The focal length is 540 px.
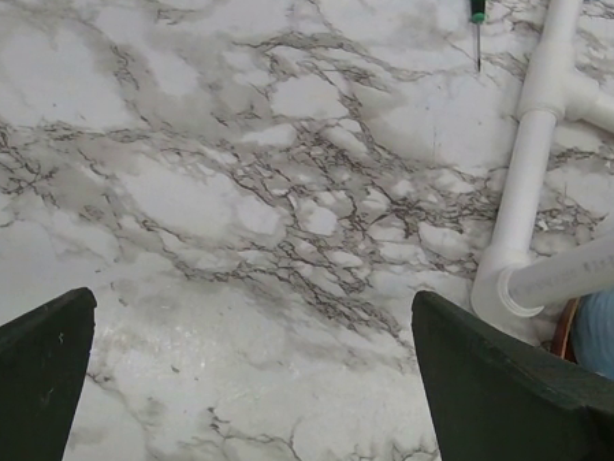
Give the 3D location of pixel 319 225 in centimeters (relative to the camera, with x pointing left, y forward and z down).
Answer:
(-0.8, 37.9, -0.4)

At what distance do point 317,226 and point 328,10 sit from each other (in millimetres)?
188

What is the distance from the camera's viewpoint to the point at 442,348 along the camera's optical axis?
124 millimetres

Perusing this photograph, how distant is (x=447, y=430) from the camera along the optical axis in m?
0.122

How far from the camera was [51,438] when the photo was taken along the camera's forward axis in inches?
4.60

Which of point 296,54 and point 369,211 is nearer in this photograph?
point 369,211

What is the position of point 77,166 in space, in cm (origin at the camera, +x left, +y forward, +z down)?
(15.7, 35.8, -4.4)

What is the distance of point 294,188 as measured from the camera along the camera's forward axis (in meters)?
0.384

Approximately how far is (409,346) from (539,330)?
0.319 feet

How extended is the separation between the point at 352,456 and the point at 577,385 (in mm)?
276

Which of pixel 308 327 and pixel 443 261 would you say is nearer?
pixel 308 327

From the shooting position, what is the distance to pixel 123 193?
35.8 centimetres

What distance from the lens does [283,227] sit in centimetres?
37.3

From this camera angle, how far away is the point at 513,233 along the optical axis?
1.229 ft

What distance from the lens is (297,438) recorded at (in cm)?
33.1

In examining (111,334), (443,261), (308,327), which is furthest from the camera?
(443,261)

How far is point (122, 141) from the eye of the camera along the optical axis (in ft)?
1.213

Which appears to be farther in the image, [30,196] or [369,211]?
[369,211]

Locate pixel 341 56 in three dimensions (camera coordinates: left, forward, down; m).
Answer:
(-0.027, 0.428, -0.138)

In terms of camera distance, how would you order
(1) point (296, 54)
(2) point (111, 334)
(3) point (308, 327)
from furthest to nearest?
(1) point (296, 54) → (3) point (308, 327) → (2) point (111, 334)

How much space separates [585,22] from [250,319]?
402mm

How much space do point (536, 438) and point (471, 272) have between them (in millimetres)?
321

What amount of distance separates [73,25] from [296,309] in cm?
26.8
